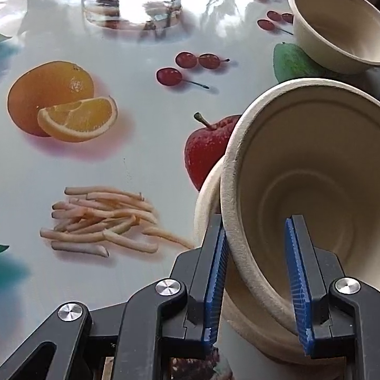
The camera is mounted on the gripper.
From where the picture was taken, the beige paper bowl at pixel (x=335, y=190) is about 17.7 cm away.
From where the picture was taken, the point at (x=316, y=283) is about 8.2 cm away.
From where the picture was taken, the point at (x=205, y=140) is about 22.5 cm away.
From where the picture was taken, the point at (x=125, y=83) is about 22.6 cm away.
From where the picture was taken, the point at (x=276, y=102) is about 13.8 cm away.
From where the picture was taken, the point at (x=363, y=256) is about 16.6 cm away.
